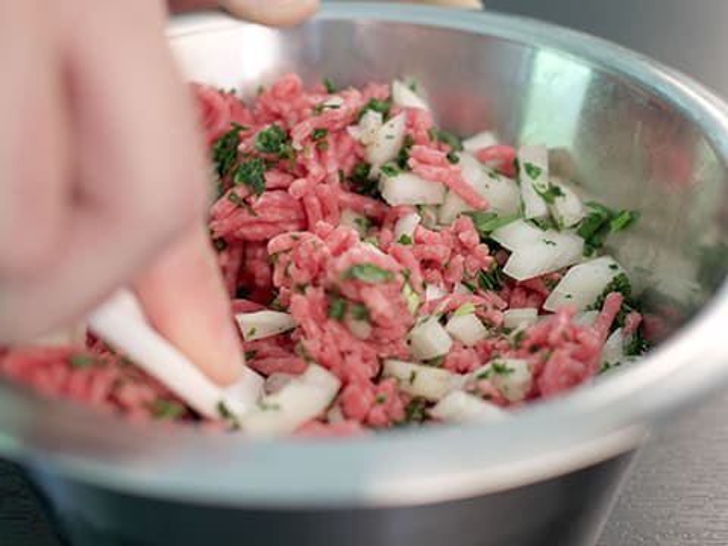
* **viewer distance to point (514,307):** 40.5 cm
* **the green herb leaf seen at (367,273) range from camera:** 35.5 cm
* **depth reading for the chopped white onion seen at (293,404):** 33.2 cm
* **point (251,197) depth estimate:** 40.8 cm
